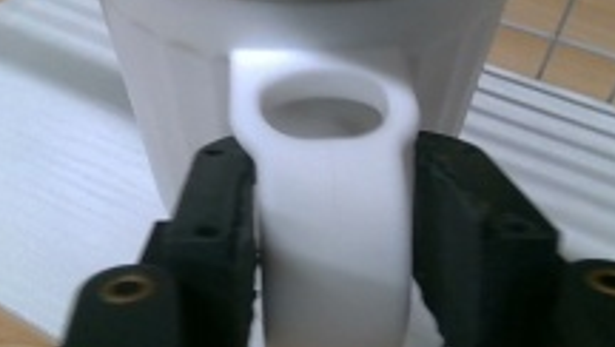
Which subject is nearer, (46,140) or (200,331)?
(200,331)

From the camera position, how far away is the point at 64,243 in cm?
17.7

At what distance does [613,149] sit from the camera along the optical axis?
0.203 m

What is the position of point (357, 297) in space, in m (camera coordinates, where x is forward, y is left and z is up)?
(0.076, -0.006, -0.015)

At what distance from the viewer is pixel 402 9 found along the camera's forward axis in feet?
0.255

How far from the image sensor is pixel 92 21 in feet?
0.776

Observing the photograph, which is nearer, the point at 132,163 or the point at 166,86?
the point at 166,86

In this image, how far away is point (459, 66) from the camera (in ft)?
0.315

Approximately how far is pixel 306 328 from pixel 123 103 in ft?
0.498

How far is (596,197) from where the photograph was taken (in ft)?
0.626

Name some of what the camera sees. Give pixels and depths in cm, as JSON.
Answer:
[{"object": "mug", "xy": [166, 83], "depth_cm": 9.5}]

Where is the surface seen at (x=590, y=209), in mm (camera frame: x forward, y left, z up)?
(188, -84, -10)

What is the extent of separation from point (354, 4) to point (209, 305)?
0.039m

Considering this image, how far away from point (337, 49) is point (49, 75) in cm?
16.9

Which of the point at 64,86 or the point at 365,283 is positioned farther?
the point at 64,86

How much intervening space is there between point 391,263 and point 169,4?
4.3 cm

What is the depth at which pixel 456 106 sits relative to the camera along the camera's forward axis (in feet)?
0.356

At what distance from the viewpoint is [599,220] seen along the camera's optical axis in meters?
0.186
